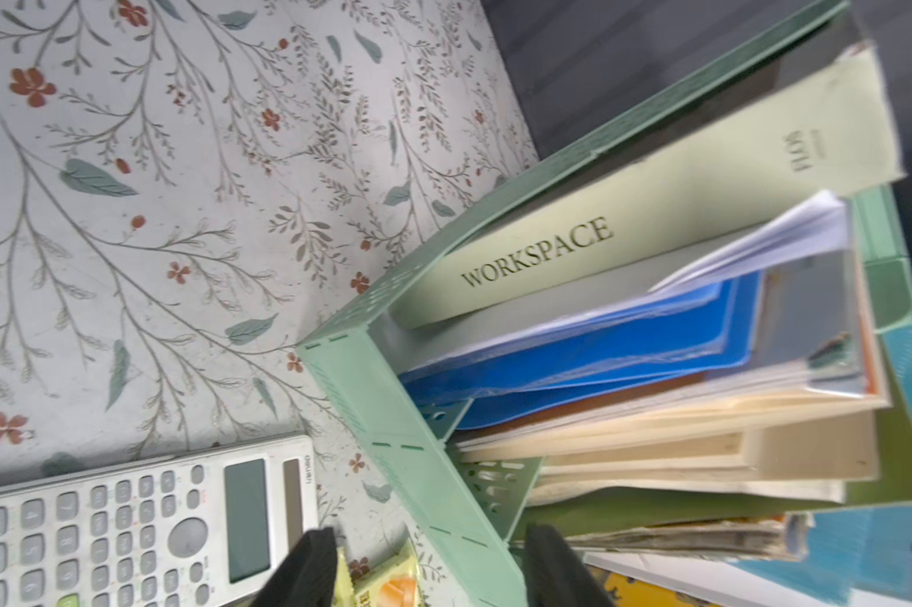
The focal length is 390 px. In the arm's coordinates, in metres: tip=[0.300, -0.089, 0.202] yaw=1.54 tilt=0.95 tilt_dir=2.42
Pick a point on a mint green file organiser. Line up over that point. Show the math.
Mint green file organiser: pixel (462, 501)
Where the gripper would land: (219, 471)
Offset right in the picture ≈ 0.122 m
Offset up in the picture ≈ -0.021 m
Picture right, in the arm's axes = (cos(yaw), sin(yaw)) = (cos(1.54), sin(1.54)) = (0.031, 1.000)
Picture up, in the arm's axes = (-sin(yaw), cos(yaw)) = (-1.000, 0.031)
Move = offset right × picture right + offset up × picture up = 0.122 × (0.031, 1.000) + (-0.021) × (-1.000, 0.031) = (0.025, 0.121) m
Goal = tip + move = (0.300, -0.089) + (0.025, 0.121) = (0.325, 0.032) m
Distance to move = √(0.025² + 0.121²) = 0.124 m
Lined up to begin with (within 0.02 m)? 0.124 ≥ 0.02, so no
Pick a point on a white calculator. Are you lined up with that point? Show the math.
White calculator: pixel (49, 571)
Where the gripper would land: (219, 471)
Offset right in the picture ≈ -0.066 m
Offset up in the picture ≈ -0.035 m
Picture right, in the arm's axes = (cos(yaw), sin(yaw)) = (cos(1.54), sin(1.54)) = (0.031, 1.000)
Picture up, in the arm's axes = (-sin(yaw), cos(yaw)) = (-1.000, 0.031)
Move = offset right × picture right + offset up × picture up = -0.066 × (0.031, 1.000) + (-0.035) × (-1.000, 0.031) = (0.033, -0.067) m
Goal = tip + move = (0.300, -0.089) + (0.033, -0.067) = (0.333, -0.156) m
Distance to move = √(0.033² + (-0.067)²) = 0.075 m
Lined up (within 0.02 m)? 0.075 ≥ 0.02, so no
